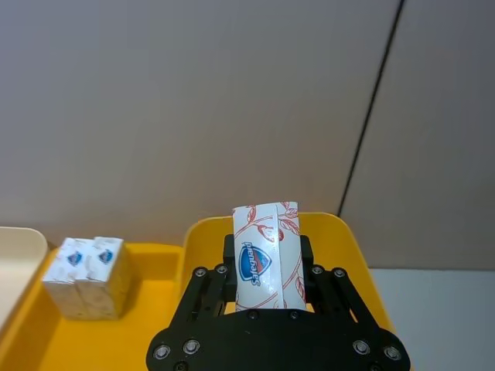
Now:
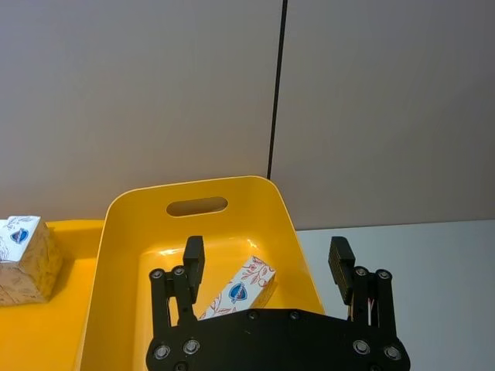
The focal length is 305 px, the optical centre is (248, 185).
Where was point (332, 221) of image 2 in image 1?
[395, 260]
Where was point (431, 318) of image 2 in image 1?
out of view
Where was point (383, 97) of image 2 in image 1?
[469, 145]
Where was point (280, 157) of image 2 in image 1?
[354, 196]
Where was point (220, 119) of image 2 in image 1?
[302, 158]
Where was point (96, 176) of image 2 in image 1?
[174, 203]
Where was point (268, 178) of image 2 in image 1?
[338, 215]
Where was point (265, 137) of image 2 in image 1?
[343, 176]
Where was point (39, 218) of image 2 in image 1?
[121, 240]
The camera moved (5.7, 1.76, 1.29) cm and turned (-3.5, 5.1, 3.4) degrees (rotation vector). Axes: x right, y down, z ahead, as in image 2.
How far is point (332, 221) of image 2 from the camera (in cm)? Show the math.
Match in image 1: (395, 260)
Lens distortion: small
With the camera's turn undone = (395, 260) rotated by (3.5, -5.1, -3.4) degrees = (365, 230)
Parallax in x = 365 − 332 = 33 px
Pixels from centre = 365 − 248 = 117 px
Depth = (focal length × move right − pixels from centre × move ahead) ÷ parallax = (305 × 5.7 − 117 × 1.29) ÷ 33 = (1738.5 − 150.93) ÷ 33 = 1587.57 ÷ 33 = 48.1 cm
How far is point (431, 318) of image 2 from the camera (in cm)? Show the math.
Match in image 1: out of view, so can't triangulate
Depth by eye ≈ 38.4 cm
